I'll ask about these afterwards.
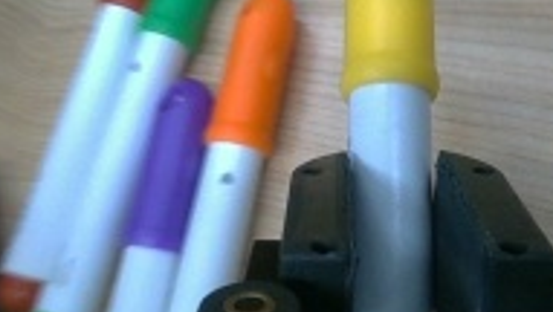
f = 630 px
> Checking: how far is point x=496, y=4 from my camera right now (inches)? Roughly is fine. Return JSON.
{"result_in": 6}
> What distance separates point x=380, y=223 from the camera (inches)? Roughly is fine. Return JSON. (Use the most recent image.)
{"result_in": 4}
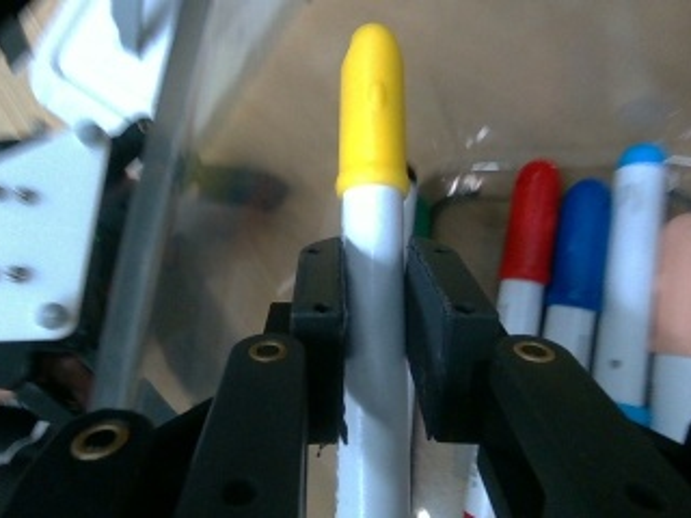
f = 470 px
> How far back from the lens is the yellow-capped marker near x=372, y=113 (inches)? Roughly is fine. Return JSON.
{"result_in": 4}
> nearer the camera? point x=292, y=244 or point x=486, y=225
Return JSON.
{"result": "point x=486, y=225"}
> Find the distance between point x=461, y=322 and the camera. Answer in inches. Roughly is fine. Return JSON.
{"result_in": 3}
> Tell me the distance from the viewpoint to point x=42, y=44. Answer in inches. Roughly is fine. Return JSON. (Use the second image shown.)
{"result_in": 13}
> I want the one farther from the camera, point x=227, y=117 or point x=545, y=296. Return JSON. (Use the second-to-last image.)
{"result": "point x=227, y=117"}
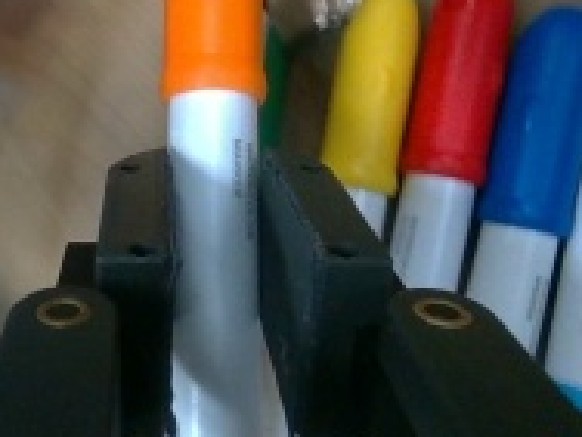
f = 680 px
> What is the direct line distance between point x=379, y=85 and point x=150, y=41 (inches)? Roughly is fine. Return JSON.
{"result_in": 3}
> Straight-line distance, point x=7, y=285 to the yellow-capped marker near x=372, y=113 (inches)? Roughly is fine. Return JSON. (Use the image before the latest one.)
{"result_in": 4}
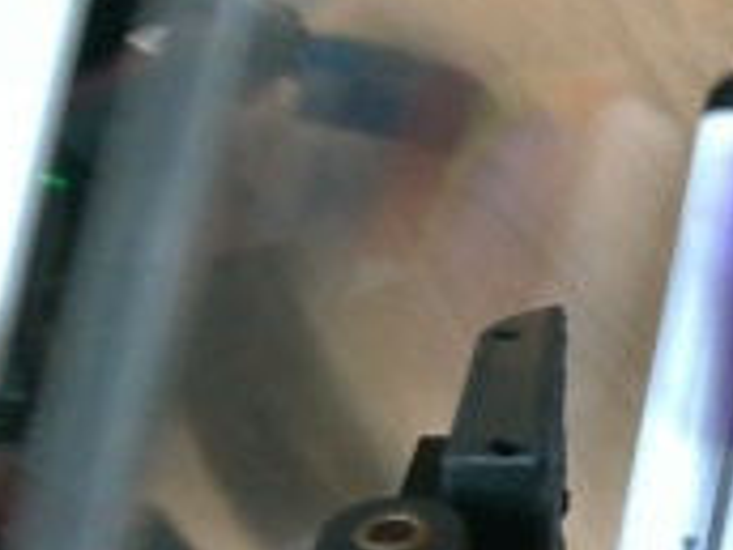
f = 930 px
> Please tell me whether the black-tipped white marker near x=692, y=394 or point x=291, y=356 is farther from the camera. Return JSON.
{"result": "point x=291, y=356"}
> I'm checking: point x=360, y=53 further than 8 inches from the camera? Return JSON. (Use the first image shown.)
{"result": false}
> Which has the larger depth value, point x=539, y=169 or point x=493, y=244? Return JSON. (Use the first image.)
{"result": "point x=539, y=169"}
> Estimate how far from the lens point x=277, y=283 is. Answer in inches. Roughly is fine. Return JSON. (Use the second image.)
{"result_in": 9}
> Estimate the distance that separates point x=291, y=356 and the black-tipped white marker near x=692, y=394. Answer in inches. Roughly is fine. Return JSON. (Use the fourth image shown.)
{"result_in": 4}
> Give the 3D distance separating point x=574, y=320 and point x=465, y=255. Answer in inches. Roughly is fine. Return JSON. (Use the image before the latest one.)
{"result_in": 1}
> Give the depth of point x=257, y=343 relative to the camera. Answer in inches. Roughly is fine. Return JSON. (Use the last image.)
{"result_in": 9}
